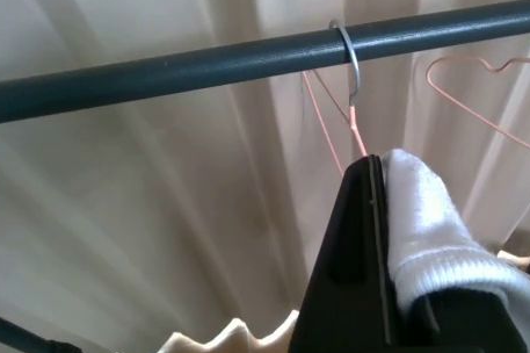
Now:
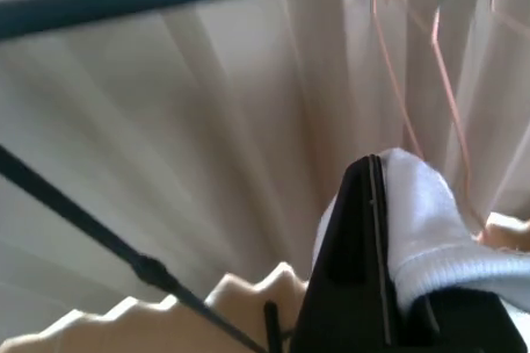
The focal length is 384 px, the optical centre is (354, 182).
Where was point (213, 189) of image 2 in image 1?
[157, 252]
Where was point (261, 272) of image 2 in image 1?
[212, 330]
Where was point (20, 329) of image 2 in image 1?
out of view
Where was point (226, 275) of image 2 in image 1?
[174, 334]
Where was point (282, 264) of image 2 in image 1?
[235, 320]
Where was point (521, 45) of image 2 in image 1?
[460, 116]
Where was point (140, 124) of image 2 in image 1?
[74, 193]
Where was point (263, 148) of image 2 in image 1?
[207, 213]
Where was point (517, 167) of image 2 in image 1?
[470, 221]
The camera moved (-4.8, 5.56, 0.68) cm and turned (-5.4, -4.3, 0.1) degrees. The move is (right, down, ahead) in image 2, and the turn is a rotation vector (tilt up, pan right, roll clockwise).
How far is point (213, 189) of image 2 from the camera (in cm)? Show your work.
Match in image 1: (157, 252)
Lens distortion: small
Corrected for the turn = (157, 252) rotated by (5.4, 4.3, -0.1) degrees = (194, 214)
Shift in y = 214 − 189 = 25 px
Pixels from centre = 214 − 182 = 32 px
Depth = (focal length × move down − pixels from centre × move ahead) ÷ shift = (384 × 5.56 − 32 × 0.68) ÷ 25 = (2135.04 − 21.76) ÷ 25 = 2113.28 ÷ 25 = 84.5 cm
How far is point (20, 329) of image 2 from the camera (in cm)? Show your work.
Match in image 1: out of view, so can't triangulate
Depth by eye ≈ 123.7 cm
